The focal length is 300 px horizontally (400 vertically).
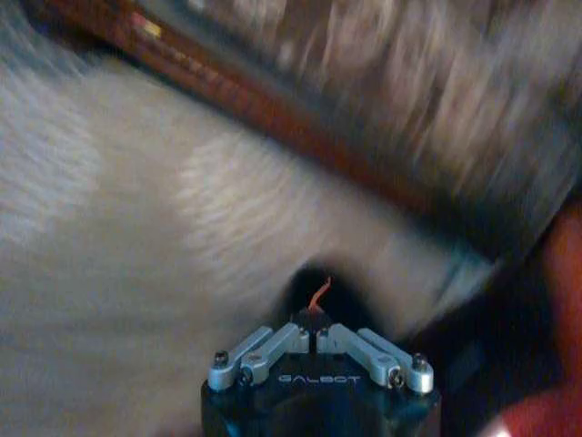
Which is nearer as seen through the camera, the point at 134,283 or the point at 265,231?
the point at 134,283

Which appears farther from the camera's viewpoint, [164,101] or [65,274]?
[164,101]

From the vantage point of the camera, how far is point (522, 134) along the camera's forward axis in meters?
0.790

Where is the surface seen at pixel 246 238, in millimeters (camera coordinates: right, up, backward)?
(-111, -30, -688)

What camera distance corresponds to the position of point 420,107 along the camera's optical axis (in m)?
0.664

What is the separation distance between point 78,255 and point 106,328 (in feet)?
0.342

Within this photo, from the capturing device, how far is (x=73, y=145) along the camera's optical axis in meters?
0.546

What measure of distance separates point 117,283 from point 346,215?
606mm

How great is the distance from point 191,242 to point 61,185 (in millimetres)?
232

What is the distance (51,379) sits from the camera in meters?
0.432

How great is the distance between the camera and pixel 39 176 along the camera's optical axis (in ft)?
1.646

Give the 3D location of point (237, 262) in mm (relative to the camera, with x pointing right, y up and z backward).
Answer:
(-127, -68, -659)

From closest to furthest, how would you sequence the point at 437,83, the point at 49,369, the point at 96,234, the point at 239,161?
the point at 49,369 → the point at 96,234 → the point at 437,83 → the point at 239,161

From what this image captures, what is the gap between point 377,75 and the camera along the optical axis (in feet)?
1.997

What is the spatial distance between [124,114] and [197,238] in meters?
0.252

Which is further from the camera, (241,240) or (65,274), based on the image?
(241,240)

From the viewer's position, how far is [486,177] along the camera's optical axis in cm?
80.4

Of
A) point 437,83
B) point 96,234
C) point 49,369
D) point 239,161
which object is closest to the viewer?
point 49,369

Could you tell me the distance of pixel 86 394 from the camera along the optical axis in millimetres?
449

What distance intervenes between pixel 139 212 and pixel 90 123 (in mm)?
165

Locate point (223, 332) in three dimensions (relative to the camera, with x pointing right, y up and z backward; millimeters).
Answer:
(-145, -168, -597)

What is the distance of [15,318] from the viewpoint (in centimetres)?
43.1

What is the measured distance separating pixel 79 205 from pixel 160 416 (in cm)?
31.0
